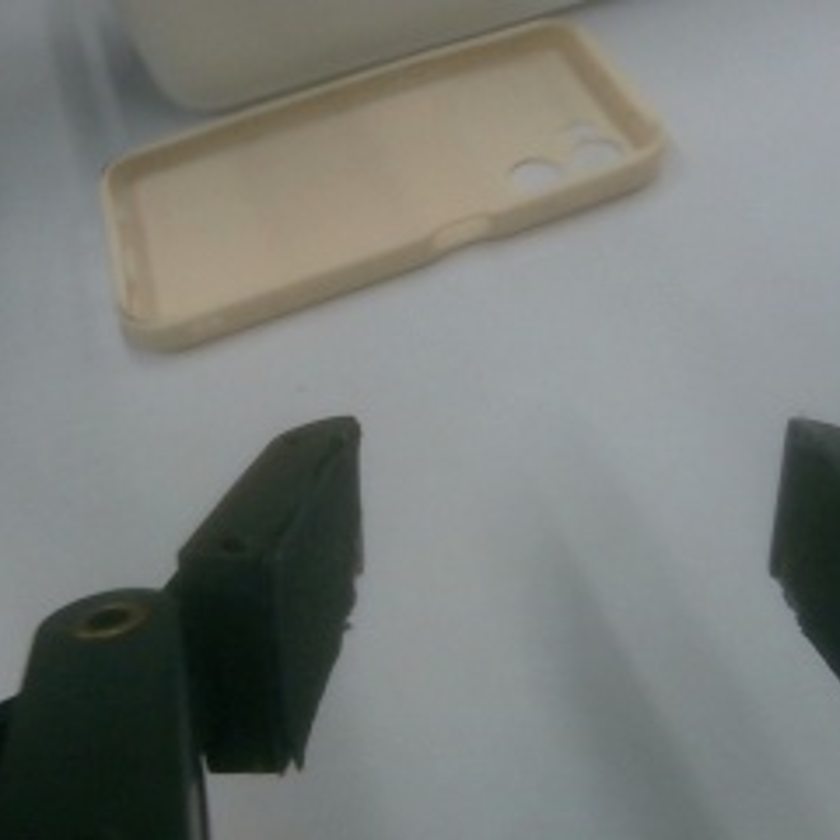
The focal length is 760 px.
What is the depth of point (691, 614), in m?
0.164
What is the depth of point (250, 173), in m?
0.246
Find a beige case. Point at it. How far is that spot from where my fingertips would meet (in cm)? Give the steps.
Where the fingertips would meet: pixel (559, 464), depth: about 11.2 cm
Beige case: pixel (470, 141), depth: about 24.5 cm
Ahead = object depth - fingertip depth = 24.5 - 11.2 = 13.3 cm
Right of the fingertips: about -1.8 cm
Down from the fingertips: about -9.6 cm
Straight-line distance = sqrt(ahead^2 + right^2 + down^2) = sqrt(13.3^2 + (-1.8)^2 + (-9.6)^2) = 16.5 cm
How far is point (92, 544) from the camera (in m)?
0.184
